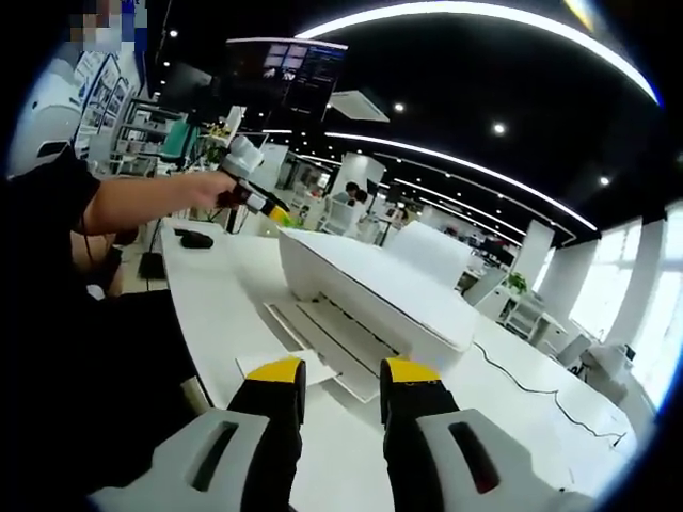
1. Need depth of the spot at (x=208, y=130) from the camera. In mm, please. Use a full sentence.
Relative to the camera, the spot at (x=208, y=130) sits at a depth of 2648 millimetres.
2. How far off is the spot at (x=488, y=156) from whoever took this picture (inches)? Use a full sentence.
The spot at (x=488, y=156) is at a depth of 122.2 inches.
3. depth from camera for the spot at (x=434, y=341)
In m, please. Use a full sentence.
The spot at (x=434, y=341) appears at a camera distance of 0.255 metres.
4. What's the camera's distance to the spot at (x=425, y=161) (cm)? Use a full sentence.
Relative to the camera, the spot at (x=425, y=161) sits at a depth of 470.7 centimetres.
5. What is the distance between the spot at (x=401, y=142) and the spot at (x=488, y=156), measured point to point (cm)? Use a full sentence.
Measured in 3D, the distance from the spot at (x=401, y=142) to the spot at (x=488, y=156) is 180.5 centimetres.
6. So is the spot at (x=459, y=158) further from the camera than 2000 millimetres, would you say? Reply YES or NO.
YES
